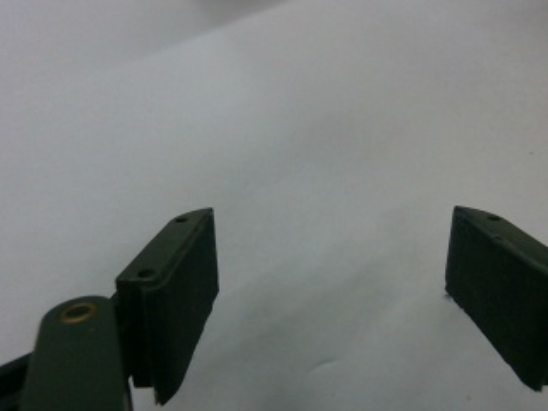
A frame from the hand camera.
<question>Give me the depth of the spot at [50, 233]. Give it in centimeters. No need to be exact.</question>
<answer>14cm</answer>
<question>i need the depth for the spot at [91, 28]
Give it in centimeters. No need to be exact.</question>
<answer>20cm</answer>
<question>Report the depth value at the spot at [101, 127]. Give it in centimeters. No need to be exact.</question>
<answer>16cm</answer>
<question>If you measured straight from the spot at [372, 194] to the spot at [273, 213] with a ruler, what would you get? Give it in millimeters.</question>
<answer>38mm</answer>
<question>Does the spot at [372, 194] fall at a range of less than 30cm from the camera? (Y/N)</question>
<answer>Y</answer>
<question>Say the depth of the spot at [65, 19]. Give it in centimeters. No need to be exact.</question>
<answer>20cm</answer>
